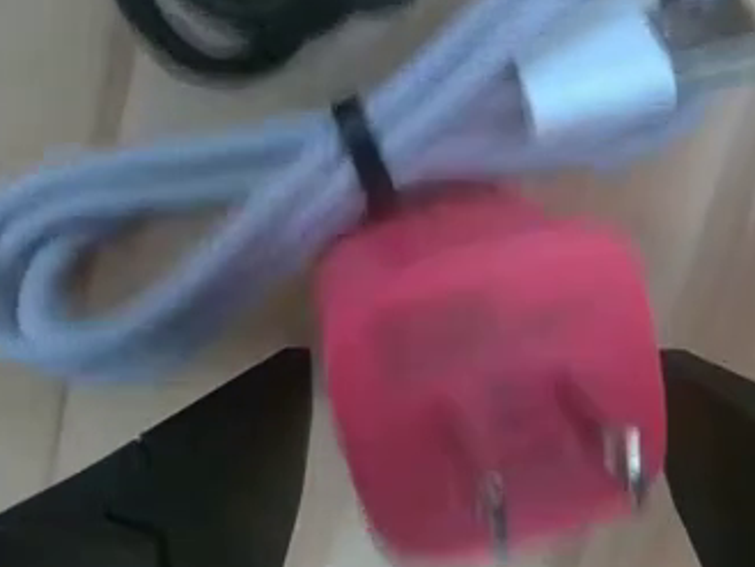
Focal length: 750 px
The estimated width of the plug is 3.3 centimeters.
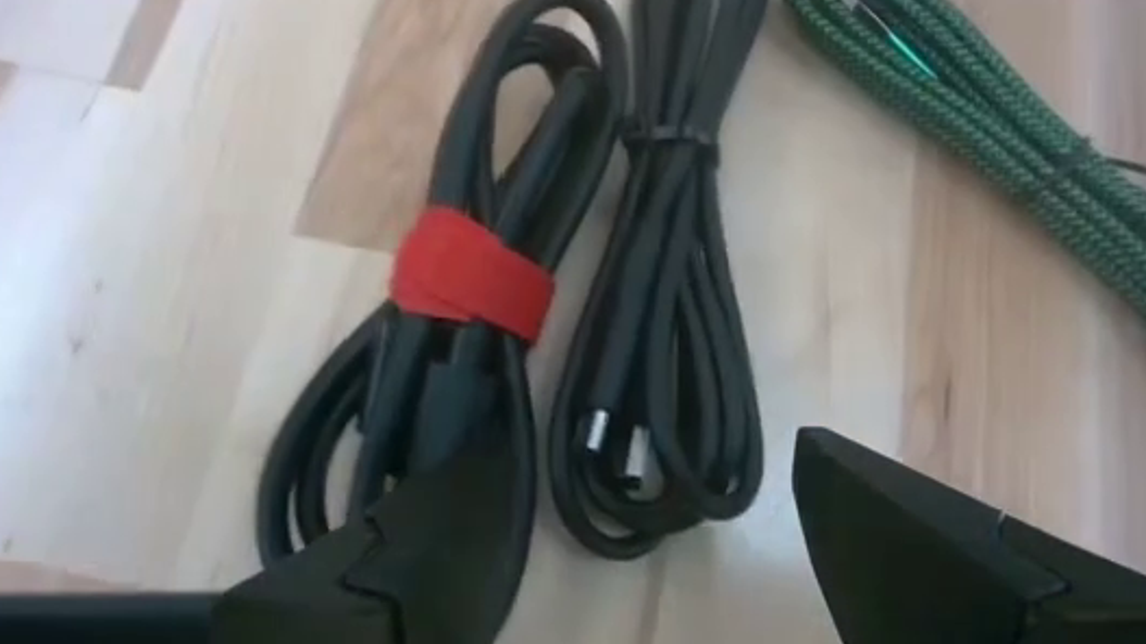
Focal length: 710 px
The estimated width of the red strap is 1.7 centimeters.
